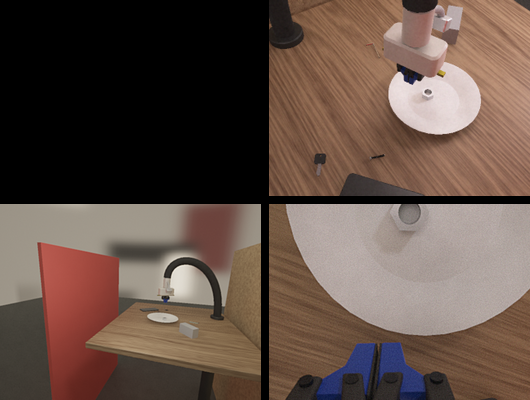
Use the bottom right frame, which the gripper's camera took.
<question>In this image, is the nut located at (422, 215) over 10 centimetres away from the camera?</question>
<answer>yes</answer>
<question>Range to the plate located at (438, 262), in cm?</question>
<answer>around 19.3 centimetres</answer>
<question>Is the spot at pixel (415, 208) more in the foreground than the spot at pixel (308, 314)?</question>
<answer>yes</answer>
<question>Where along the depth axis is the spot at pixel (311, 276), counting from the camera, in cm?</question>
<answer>around 20.3 centimetres</answer>
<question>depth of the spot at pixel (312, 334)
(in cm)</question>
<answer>around 22.8 centimetres</answer>
